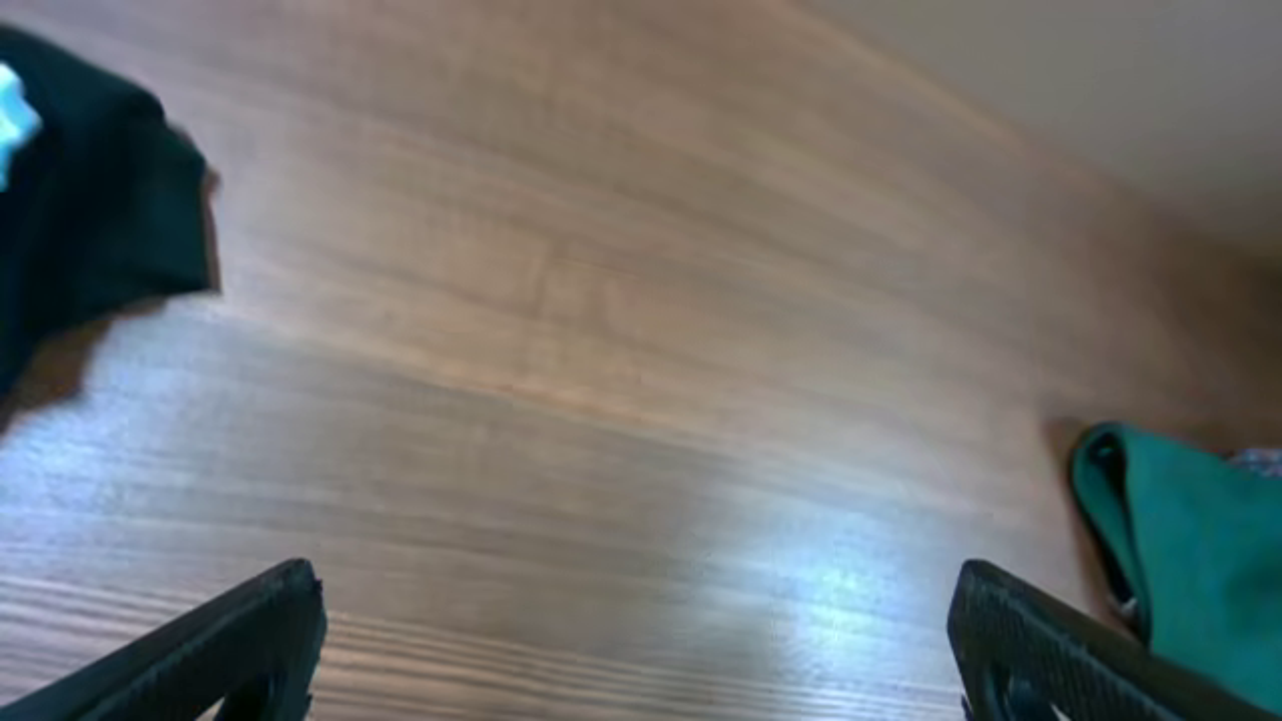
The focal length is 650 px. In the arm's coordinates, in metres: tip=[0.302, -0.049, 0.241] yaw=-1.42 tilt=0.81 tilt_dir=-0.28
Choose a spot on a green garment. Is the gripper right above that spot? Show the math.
Green garment: at (101, 201)
Spot straight below the gripper: (429, 552)
Offset right in the picture ≈ -0.150 m
Offset up in the picture ≈ 0.140 m
Picture right, in the arm's axes = (cos(yaw), sin(yaw)) = (cos(-1.42), sin(-1.42)) = (0.150, -0.989)
Picture up, in the arm's axes = (-sin(yaw), cos(yaw)) = (0.989, 0.150)
Move = offset right × picture right + offset up × picture up = -0.150 × (0.150, -0.989) + 0.140 × (0.989, 0.150) = (0.116, 0.169) m
Goal = tip + move = (0.302, -0.049) + (0.116, 0.169) = (0.418, 0.120) m
Distance to move = √(0.116² + 0.169²) = 0.205 m
Lined up (within 0.02 m)? 0.205 ≥ 0.02, so no
